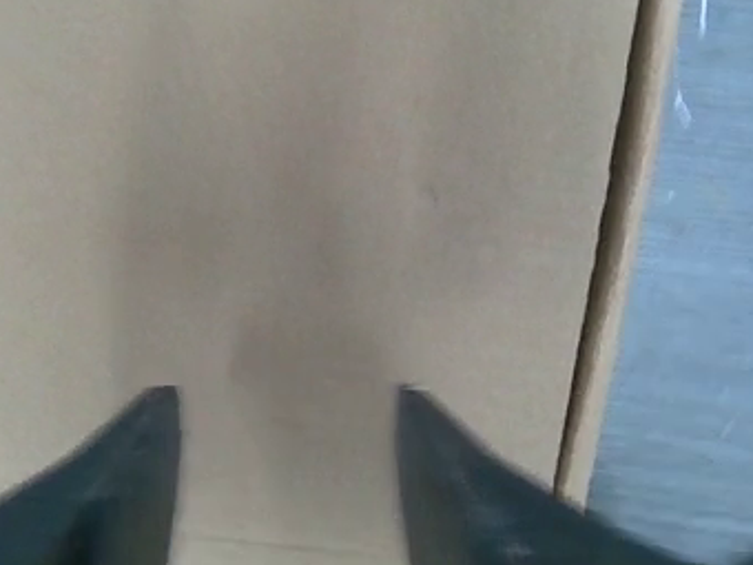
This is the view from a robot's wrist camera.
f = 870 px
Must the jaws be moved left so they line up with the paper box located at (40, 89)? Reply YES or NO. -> YES
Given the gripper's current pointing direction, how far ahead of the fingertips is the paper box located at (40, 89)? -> 8.9 cm
